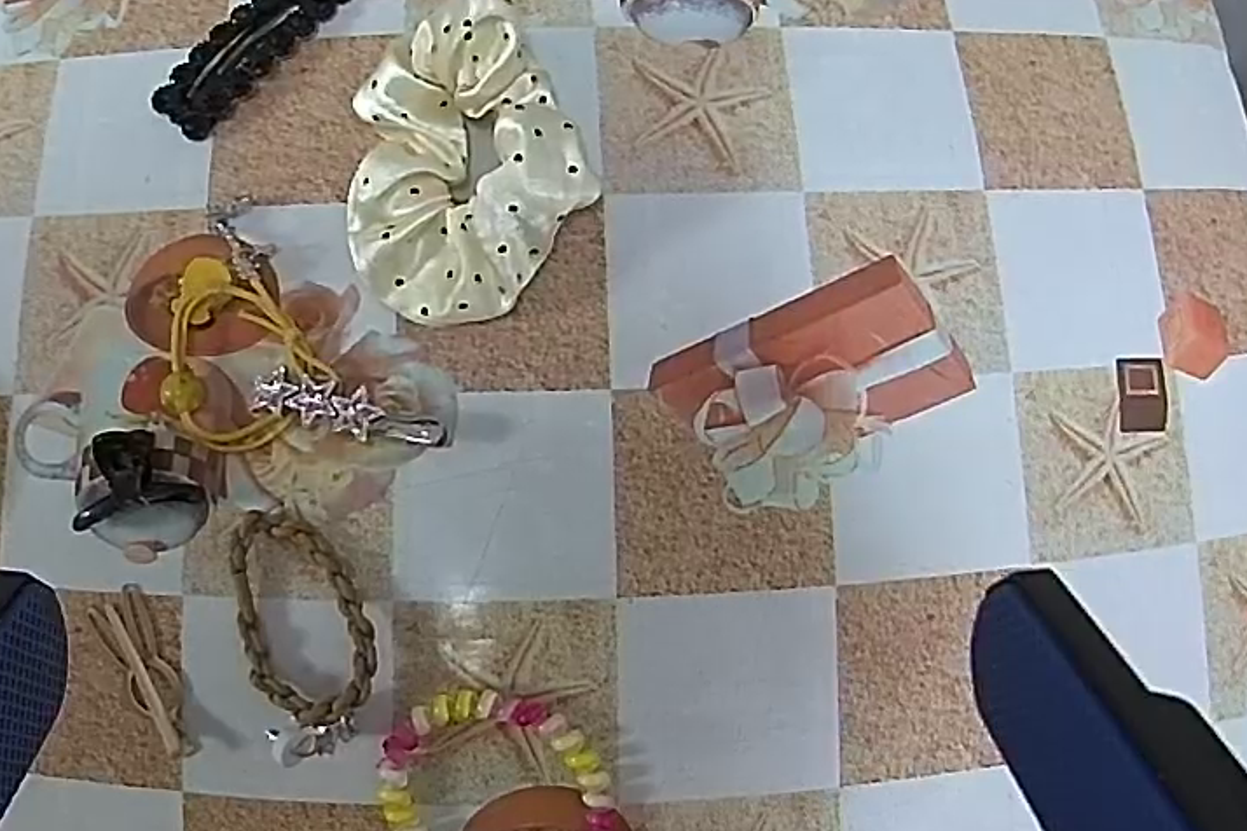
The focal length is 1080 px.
Input: Judging by the image, how wide do you think the cream scrunchie is? Give it in centimetres. Round it. Just the number.
Output: 7
